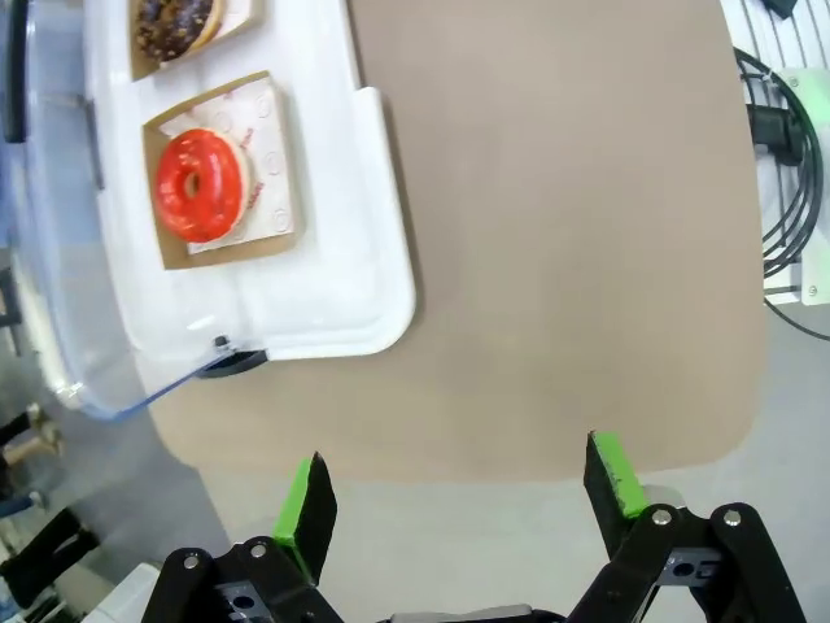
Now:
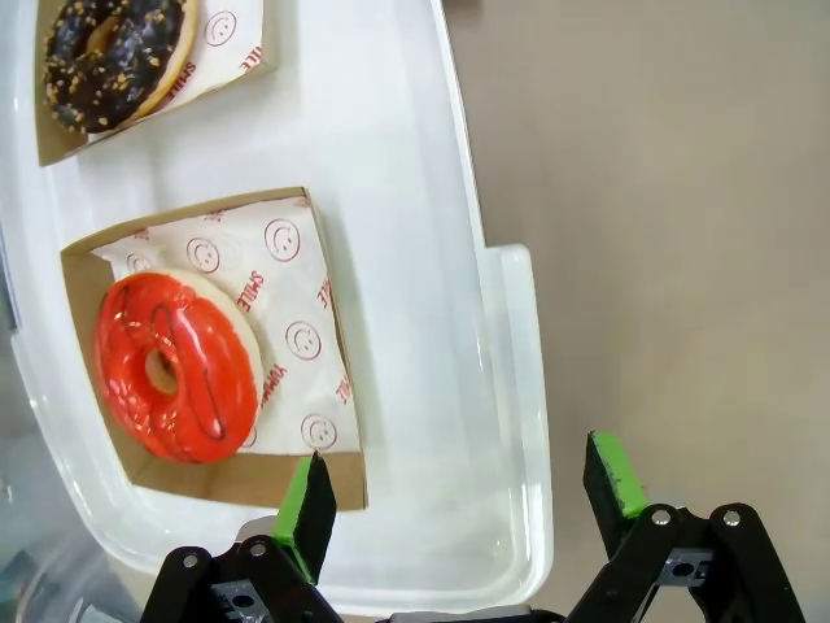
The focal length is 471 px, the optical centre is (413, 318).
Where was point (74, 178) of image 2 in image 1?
[151, 90]
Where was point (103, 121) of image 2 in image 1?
[170, 53]
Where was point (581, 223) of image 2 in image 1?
[421, 81]
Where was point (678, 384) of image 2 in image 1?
[498, 177]
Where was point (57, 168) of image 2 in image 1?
[142, 83]
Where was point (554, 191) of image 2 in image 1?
[404, 66]
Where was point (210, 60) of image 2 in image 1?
[230, 21]
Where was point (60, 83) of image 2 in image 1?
[146, 35]
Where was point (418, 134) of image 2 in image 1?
[331, 45]
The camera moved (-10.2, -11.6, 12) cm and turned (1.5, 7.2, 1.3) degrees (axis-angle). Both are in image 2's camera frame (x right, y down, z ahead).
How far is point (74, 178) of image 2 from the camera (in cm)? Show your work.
Match in image 1: (151, 90)
Lens distortion: too large to triangulate
Depth ≈ 20.3 cm
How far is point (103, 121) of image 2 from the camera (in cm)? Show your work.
Match in image 1: (170, 53)
Lens distortion: too large to triangulate
Depth ≈ 16.0 cm
